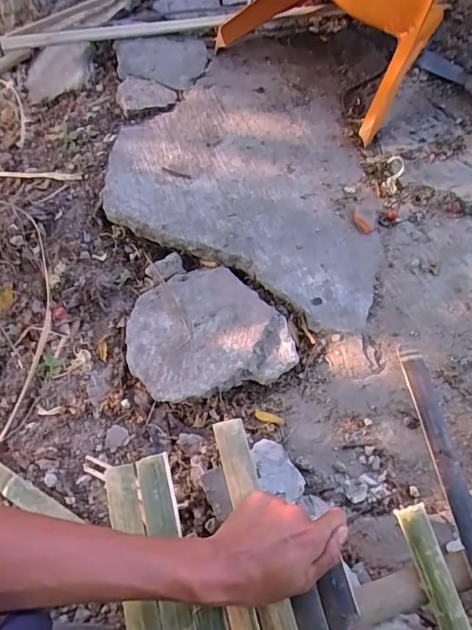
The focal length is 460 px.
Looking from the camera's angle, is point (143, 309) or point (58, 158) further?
point (58, 158)

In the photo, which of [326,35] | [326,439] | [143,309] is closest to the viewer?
[326,439]

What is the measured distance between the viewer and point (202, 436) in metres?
0.585

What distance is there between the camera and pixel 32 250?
69.9 cm

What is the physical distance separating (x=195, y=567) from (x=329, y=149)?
688 millimetres

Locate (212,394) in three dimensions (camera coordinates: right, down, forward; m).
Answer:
(-0.030, 0.102, 0.586)

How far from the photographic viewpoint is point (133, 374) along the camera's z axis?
616 millimetres

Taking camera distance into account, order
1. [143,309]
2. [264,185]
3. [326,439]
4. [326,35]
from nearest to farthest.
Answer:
[326,439] < [143,309] < [264,185] < [326,35]

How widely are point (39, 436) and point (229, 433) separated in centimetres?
27.1

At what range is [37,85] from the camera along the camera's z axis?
924mm

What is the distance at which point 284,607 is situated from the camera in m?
0.429

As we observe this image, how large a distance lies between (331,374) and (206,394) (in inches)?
6.65

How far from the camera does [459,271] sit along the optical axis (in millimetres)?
683

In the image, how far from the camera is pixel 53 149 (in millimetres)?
806

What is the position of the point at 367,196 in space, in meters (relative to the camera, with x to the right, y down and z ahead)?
(0.220, -0.196, 0.764)

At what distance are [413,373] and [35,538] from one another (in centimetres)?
39.7

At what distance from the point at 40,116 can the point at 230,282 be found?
537 millimetres

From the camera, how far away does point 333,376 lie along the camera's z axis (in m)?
0.612

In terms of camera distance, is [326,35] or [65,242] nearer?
[65,242]

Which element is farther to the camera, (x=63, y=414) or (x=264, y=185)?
(x=264, y=185)

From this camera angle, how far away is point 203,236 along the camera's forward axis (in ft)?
2.251

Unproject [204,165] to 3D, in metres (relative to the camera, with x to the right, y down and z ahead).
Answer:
(-0.052, -0.247, 0.763)

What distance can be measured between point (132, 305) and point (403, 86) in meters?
0.684
